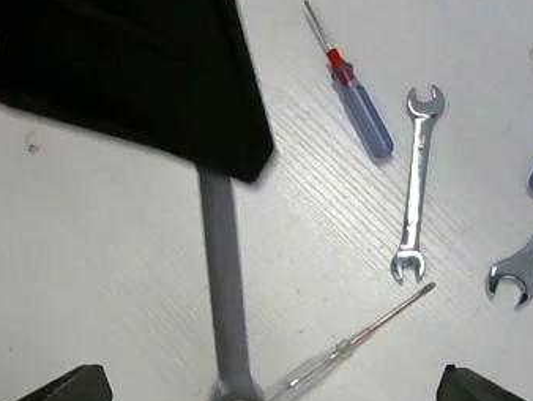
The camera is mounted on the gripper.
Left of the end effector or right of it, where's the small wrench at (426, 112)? right
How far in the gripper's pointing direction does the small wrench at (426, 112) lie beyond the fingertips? 277 millimetres
